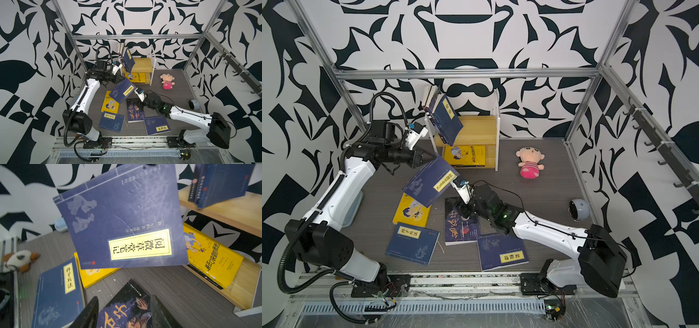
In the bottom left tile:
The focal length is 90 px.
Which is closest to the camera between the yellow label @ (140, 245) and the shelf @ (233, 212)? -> yellow label
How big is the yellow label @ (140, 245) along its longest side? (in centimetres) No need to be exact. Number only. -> 9
